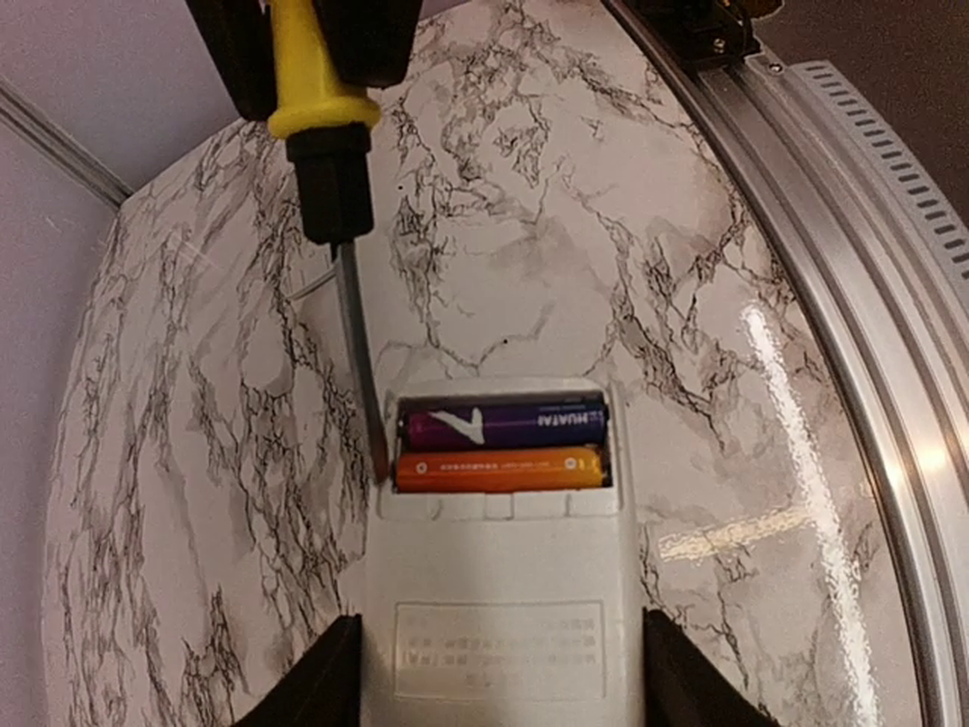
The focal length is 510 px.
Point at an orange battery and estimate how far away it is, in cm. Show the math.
Location: (500, 471)
Endpoints: (395, 475), (602, 467)
Apparent size = √((602 - 395)² + (475 - 467)²) = 207 px
Real size ≈ 4.2 cm
Depth = focal length × real size / apparent size = 510 × 4.2 / 207 = 10.3 cm
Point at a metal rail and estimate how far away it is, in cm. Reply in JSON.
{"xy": [825, 256], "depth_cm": 23.7}
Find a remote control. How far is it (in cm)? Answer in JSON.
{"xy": [500, 600], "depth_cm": 8.6}
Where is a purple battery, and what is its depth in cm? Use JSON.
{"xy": [503, 424], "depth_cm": 10.8}
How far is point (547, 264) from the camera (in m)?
0.295
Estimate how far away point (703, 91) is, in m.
0.308
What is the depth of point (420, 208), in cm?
35.1
